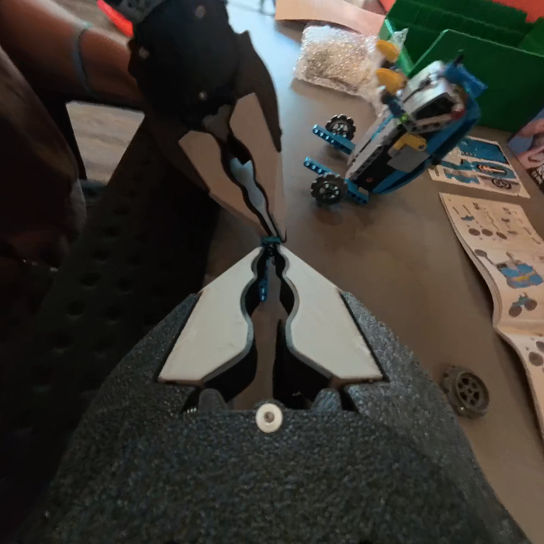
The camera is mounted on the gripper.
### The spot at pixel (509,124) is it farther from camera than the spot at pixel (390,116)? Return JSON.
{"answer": true}

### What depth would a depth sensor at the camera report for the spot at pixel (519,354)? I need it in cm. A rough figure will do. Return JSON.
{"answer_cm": 21}

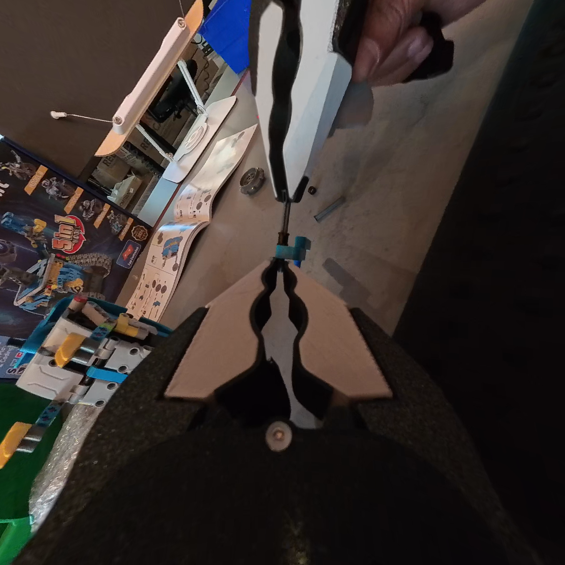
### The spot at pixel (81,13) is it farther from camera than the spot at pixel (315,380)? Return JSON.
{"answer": true}

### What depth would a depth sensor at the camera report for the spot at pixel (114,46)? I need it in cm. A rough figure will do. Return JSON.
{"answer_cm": 38}

